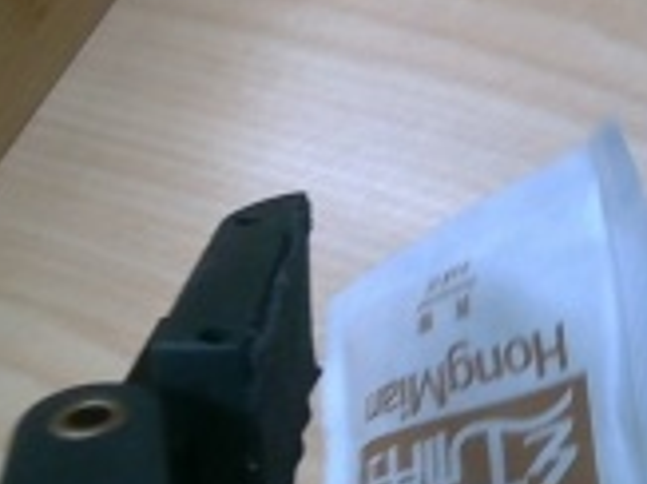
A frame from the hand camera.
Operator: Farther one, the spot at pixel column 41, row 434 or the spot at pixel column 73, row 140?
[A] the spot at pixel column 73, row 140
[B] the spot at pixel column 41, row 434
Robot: A
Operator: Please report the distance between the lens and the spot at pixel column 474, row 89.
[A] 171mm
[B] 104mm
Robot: A
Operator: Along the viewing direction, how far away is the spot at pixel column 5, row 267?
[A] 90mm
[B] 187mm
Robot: B
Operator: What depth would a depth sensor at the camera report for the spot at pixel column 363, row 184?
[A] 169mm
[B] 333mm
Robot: A
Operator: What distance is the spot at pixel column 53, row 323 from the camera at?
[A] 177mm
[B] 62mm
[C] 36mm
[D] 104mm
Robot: A
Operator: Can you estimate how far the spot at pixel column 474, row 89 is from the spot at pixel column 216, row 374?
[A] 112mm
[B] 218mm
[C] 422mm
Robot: A
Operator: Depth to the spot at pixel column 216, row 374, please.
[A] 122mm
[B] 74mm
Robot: B
